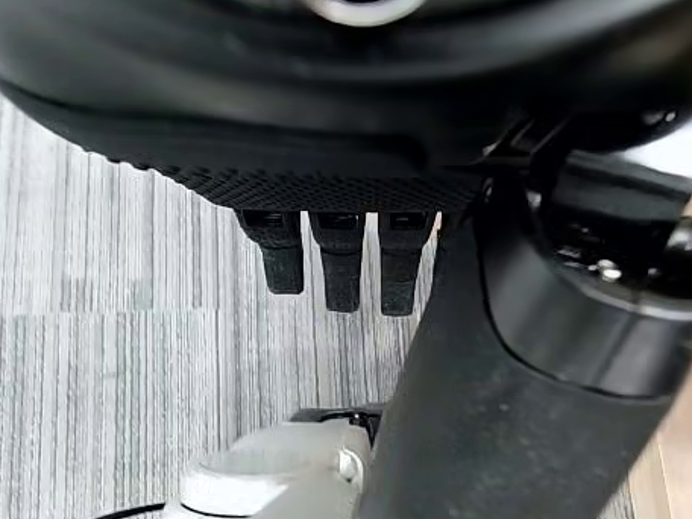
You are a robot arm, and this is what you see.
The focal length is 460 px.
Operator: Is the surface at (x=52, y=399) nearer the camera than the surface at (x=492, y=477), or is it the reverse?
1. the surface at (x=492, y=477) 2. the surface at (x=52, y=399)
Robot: 1
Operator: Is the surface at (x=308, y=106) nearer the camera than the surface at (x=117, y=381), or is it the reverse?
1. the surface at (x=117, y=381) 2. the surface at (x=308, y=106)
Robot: 2
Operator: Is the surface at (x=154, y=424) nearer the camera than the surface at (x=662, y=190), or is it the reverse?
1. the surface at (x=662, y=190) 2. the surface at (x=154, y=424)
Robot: 1
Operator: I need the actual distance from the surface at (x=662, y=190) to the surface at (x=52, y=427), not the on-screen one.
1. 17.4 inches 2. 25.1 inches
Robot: 2
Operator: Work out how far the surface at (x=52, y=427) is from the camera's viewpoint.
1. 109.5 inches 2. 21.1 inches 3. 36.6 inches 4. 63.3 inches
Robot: 2
